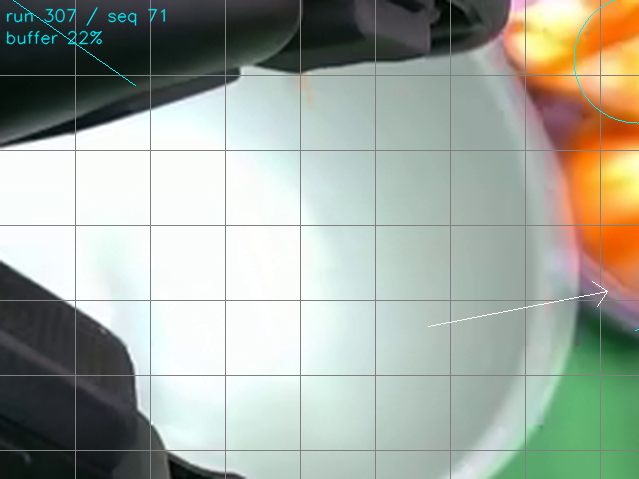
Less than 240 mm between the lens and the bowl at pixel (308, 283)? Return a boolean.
false
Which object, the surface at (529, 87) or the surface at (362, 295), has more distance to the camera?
surface at (529, 87)
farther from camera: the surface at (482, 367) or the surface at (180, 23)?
surface at (482, 367)
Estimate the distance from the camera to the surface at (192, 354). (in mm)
302
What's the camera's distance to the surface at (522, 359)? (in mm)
281
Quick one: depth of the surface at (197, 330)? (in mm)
308
